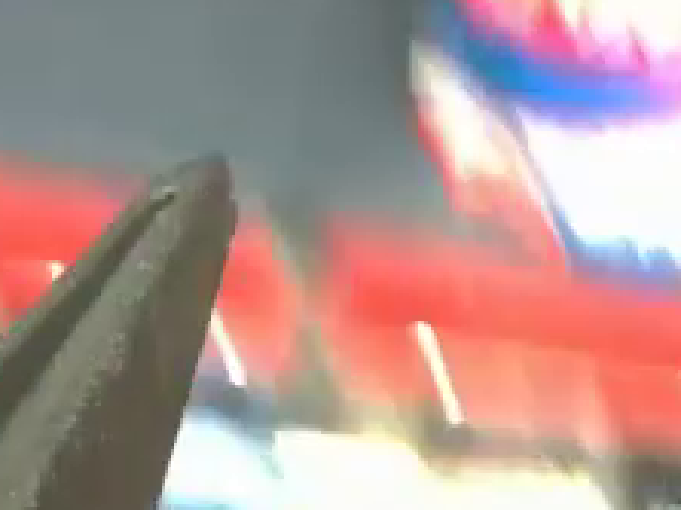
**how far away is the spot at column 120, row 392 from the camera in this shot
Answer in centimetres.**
About 10.1 cm from the camera.

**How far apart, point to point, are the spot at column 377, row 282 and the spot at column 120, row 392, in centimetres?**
About 21.4 cm apart.

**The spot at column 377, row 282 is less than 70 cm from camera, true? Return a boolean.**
True

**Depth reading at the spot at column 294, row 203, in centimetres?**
I'd estimate 30.5 cm.

